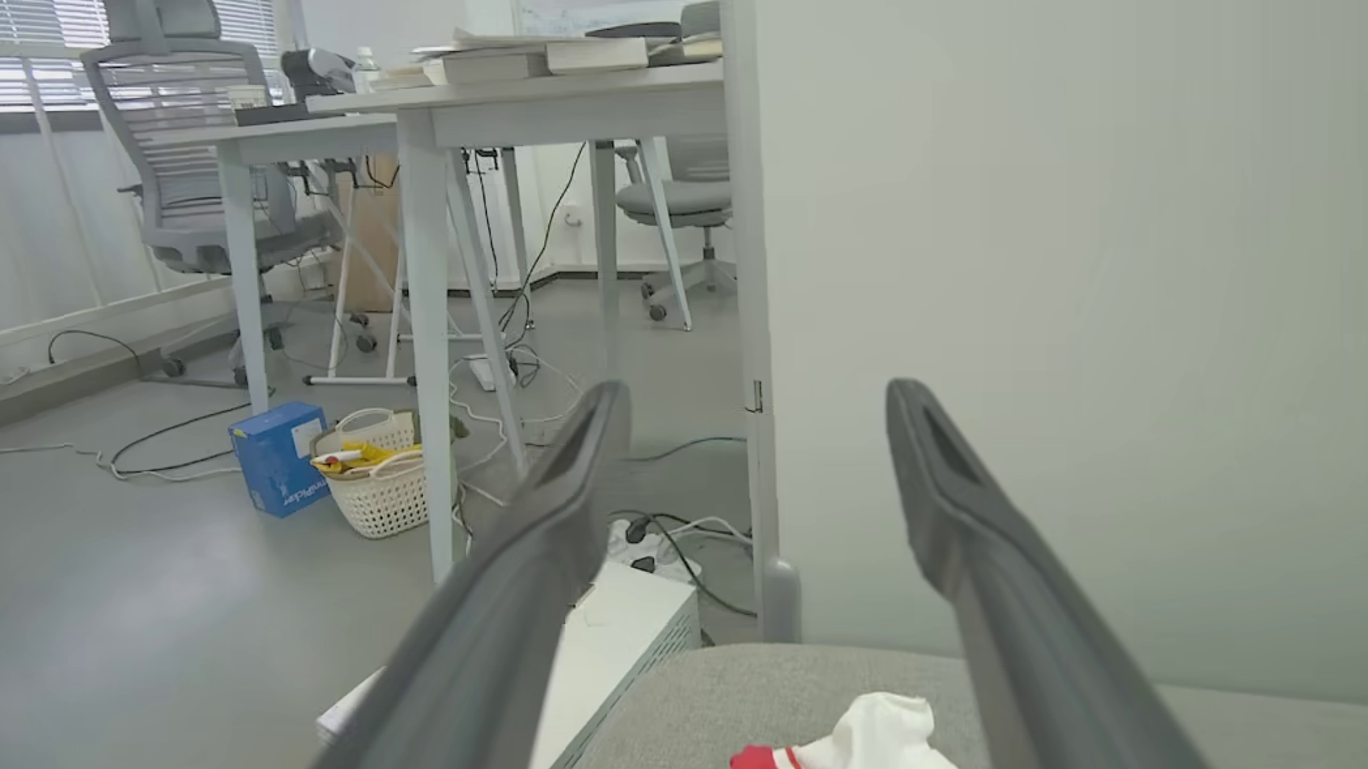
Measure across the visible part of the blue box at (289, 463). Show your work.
Physical size ≈ 21.5 cm
Endpoints: (270, 410), (305, 505)
Apparent size = √((305 − 270)² + (505 − 410)²) = 101 px
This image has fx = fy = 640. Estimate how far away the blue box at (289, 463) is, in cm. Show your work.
Distance = focal length × physical size / apparent size = 640 × 21.5 / 101 = 136.2 cm
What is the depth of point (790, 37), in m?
0.504
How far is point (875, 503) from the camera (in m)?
0.632
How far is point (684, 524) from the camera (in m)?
1.219
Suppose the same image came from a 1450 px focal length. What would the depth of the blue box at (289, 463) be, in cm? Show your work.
Distance = focal length × physical size / apparent size = 1450 × 21.5 / 101 = 308.7 cm
